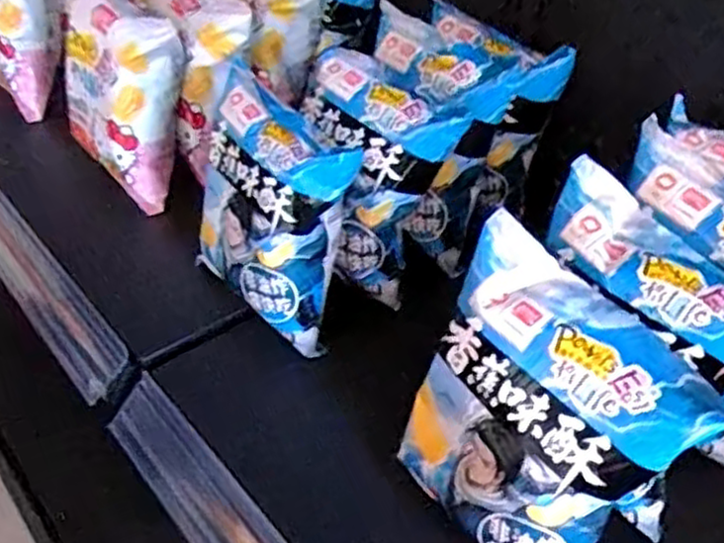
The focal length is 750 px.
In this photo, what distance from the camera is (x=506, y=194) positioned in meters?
0.583

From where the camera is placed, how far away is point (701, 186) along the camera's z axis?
415mm

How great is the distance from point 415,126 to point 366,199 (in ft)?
0.191

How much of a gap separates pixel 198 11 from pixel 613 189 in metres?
0.370

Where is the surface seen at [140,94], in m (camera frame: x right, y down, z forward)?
(-0.172, -0.138, 0.578)

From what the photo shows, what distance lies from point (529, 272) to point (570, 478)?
96 millimetres

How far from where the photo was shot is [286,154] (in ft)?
1.447

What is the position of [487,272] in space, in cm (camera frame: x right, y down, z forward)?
(6.1, 0.0, 37.0)

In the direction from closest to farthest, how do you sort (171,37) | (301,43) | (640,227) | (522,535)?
(522,535), (640,227), (171,37), (301,43)

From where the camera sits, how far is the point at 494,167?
570 millimetres

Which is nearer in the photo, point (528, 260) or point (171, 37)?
point (528, 260)

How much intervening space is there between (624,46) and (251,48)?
11.39 inches

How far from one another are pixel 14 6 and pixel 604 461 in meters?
0.640

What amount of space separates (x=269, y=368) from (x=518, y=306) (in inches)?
9.41

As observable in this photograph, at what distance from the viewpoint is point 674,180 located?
41.8cm

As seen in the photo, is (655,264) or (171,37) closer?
(655,264)

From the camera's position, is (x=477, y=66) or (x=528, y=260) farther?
(x=477, y=66)

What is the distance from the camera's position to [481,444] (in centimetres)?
36.8

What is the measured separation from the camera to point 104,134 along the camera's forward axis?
0.598m

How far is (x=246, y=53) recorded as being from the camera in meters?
0.617

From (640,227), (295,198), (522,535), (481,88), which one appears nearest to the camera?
(522,535)

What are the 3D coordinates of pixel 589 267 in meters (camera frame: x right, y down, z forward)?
(0.114, -0.002, 0.384)

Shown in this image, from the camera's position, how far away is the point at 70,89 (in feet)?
2.026
